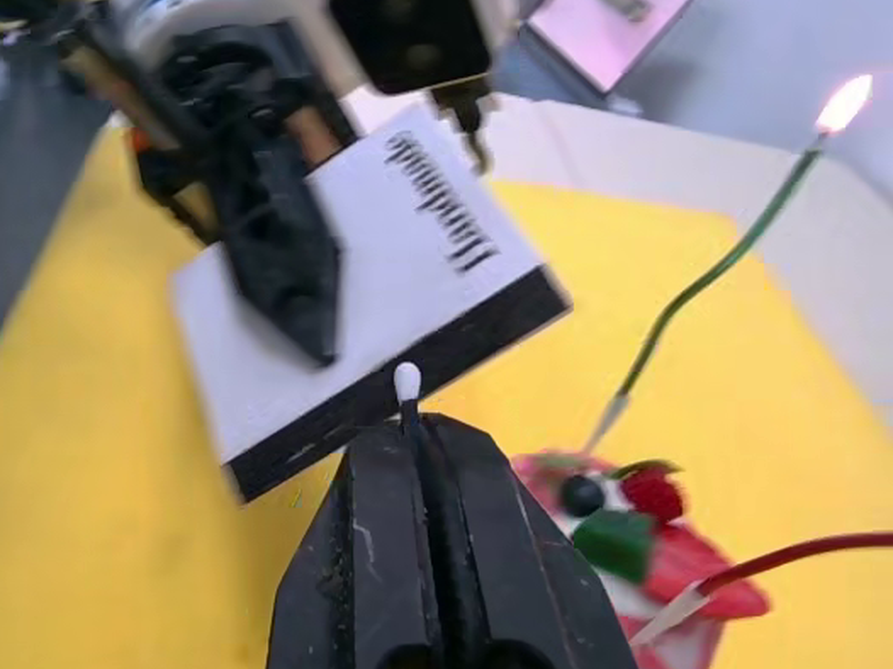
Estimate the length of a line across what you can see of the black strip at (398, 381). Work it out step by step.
Actual size ≈ 8.2 cm
Endpoints: (237, 479), (555, 287)
Size in the image = √((555 - 237)² + (479 - 287)²) = 371 px
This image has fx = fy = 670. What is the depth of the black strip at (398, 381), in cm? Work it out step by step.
Distance from the camera = focal length · actual size / size in the image = 670 · 8.2 / 371 = 14.8 cm
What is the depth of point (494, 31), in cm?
19.2
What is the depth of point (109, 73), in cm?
16.2
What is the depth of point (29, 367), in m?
0.272
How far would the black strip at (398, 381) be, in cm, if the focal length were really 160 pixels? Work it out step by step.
Distance from the camera = focal length · actual size / size in the image = 160 · 8.2 / 371 = 3.5 cm
